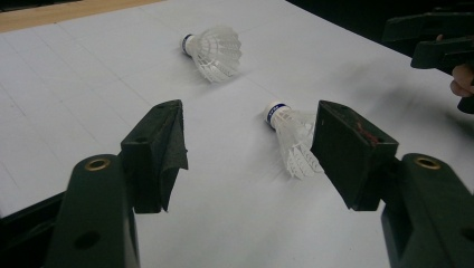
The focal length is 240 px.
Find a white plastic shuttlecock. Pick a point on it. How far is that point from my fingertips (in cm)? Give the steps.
Where the fingertips would meet: at (247, 123), depth ≈ 10.8 cm
White plastic shuttlecock: at (212, 47), depth ≈ 27.8 cm
Ahead = object depth - fingertip depth = 27.8 - 10.8 = 17.0 cm
Right of the fingertips ≈ -3.3 cm
Down from the fingertips ≈ -9.5 cm
Straight-line distance = sqrt(ahead^2 + right^2 + down^2) = sqrt(17.0^2 + (-3.3)^2 + (-9.5)^2) = 19.8 cm
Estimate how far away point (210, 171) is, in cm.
20.5
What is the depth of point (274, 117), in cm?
23.4
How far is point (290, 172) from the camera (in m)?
0.210
